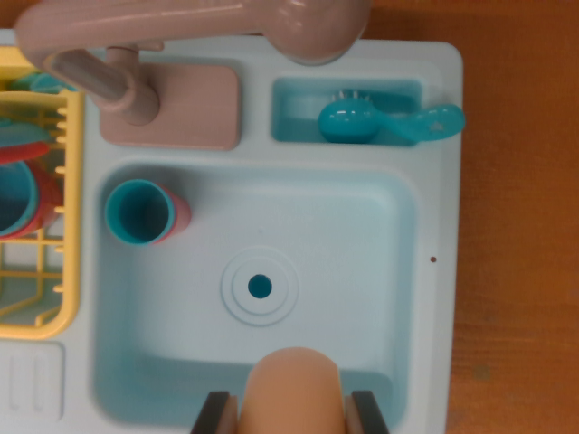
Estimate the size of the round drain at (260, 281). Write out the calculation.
Physical size ≈ 5.8 cm
Opposite edges: (260, 247), (260, 325)
Size in pixels = 325 − 247 = 78 px
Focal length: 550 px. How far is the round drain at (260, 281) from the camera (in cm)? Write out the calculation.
Distance from the camera = focal length × physical size / size in pixels = 550 × 5.8 / 78 = 40.9 cm
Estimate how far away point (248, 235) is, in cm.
41.0
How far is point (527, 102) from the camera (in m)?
0.428
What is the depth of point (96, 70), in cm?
25.4
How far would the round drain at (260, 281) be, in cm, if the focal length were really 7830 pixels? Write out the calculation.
Distance from the camera = focal length × physical size / size in pixels = 7830 × 5.8 / 78 = 582.2 cm
